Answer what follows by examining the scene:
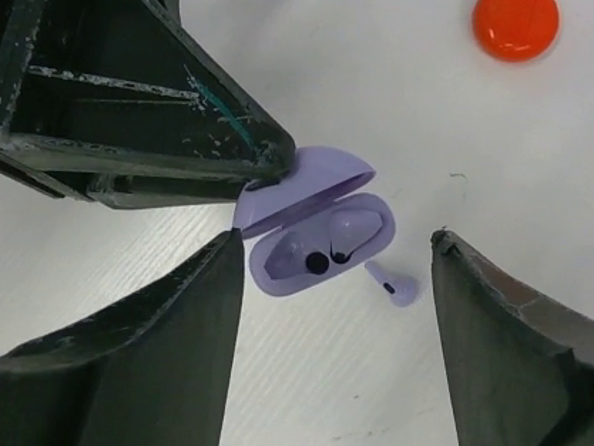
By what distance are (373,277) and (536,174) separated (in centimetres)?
11.0

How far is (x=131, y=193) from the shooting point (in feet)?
0.623

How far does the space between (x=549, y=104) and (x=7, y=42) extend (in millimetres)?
272

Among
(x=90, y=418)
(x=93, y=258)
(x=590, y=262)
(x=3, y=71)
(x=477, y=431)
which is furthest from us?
(x=93, y=258)

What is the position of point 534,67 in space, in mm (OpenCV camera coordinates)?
(140, -91, 309)

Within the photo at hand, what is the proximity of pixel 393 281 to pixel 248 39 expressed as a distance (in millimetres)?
167

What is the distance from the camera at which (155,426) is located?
0.082 m

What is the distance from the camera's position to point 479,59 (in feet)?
1.029

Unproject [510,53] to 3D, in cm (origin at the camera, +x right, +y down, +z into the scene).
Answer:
(12.0, -9.5, 29.8)

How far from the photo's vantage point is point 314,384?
1.040 ft

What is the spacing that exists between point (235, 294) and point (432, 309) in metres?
0.196

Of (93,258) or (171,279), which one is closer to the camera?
(171,279)

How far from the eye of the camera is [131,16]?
0.571 ft

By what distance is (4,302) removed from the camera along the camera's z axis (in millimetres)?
342

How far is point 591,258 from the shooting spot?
30.1 cm

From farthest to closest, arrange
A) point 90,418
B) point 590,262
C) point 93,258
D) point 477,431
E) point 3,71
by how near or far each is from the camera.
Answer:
point 93,258 → point 590,262 → point 3,71 → point 477,431 → point 90,418

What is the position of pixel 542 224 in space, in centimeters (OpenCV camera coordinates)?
(13.9, 0.1, 30.5)

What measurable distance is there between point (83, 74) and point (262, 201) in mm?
63

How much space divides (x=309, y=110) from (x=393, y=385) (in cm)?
16.3

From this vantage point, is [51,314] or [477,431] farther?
[51,314]

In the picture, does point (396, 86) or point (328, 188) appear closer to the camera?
point (328, 188)

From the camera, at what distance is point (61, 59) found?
168 mm

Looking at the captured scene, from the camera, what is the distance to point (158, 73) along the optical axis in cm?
16.8
